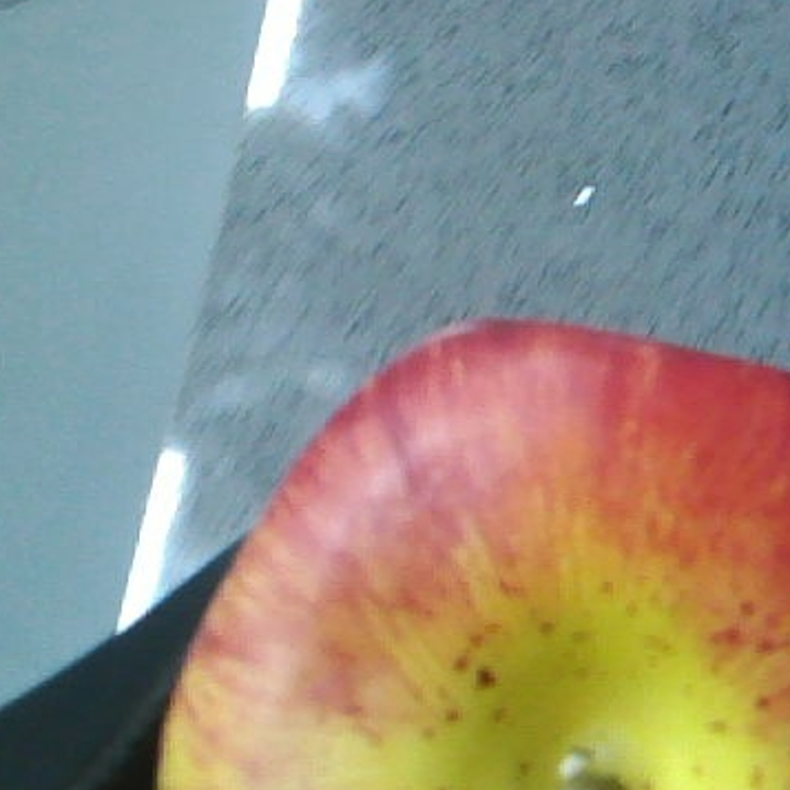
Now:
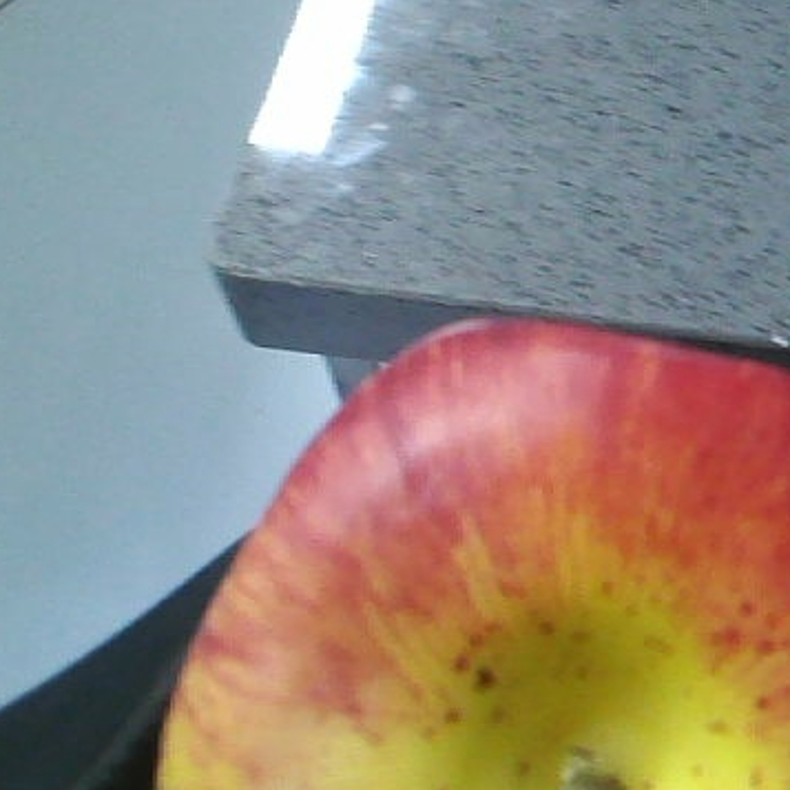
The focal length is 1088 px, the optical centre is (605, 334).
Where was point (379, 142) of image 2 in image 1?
out of view
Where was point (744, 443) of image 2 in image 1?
moved
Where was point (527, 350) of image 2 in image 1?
moved
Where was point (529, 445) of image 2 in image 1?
moved
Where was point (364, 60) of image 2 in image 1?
hidden
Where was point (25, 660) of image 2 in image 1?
out of view
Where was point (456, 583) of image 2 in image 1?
moved
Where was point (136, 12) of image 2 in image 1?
[51, 58]
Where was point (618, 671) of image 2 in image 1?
moved
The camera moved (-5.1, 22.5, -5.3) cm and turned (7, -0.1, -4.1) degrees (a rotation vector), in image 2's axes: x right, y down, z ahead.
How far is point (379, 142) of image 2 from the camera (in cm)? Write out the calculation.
Same point in image 1: out of view, so can't triangulate
Depth ~ 33.4 cm
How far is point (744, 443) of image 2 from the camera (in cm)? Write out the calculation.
Same point in image 1: it moved, so can't triangulate
Depth ~ 8.4 cm
